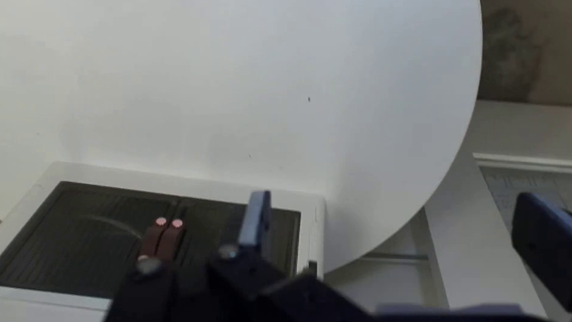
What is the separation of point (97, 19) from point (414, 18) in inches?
16.54

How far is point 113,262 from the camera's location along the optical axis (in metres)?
0.624

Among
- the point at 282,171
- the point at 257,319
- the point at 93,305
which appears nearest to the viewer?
the point at 257,319

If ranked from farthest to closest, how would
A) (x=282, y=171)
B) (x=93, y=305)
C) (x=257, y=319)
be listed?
1. (x=282, y=171)
2. (x=93, y=305)
3. (x=257, y=319)

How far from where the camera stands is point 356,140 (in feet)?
2.228

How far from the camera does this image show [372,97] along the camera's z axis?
631 mm

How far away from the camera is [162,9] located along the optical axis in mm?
591

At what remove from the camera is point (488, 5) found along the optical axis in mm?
1164

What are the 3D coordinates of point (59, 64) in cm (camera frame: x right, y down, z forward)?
(-32.7, -13.9, 65.7)

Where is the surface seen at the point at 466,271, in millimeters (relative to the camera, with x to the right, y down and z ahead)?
(329, 202, 795)

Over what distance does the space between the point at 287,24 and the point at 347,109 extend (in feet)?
0.498

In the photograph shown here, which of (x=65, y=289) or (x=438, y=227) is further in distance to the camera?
(x=438, y=227)

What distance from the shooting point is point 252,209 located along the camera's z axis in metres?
0.139

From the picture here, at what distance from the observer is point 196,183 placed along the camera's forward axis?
758 mm

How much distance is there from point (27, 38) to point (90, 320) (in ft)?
1.297

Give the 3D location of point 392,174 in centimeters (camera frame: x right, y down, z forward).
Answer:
(17.3, 2.1, 71.0)

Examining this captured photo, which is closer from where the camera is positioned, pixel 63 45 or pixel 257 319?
pixel 257 319

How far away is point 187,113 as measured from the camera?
2.243 feet

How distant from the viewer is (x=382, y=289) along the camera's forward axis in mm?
933

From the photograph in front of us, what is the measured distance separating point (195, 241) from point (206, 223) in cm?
4.0

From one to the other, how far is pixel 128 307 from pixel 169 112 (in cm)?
61.9

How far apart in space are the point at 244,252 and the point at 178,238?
0.573 metres
